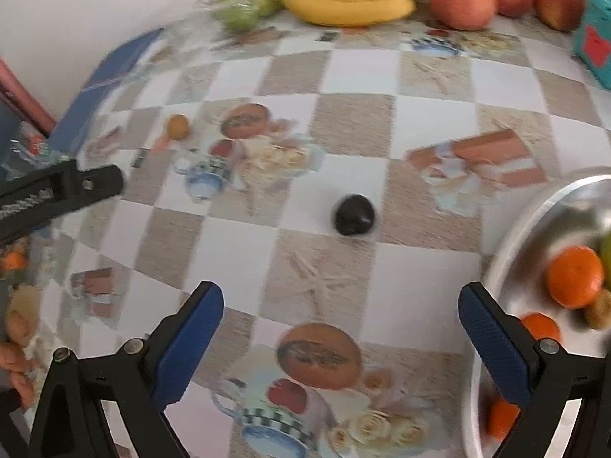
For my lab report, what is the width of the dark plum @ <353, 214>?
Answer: It measures about 3 centimetres.
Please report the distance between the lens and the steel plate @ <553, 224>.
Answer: 14 centimetres.
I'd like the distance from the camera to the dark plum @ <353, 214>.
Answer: I'd estimate 17 centimetres.
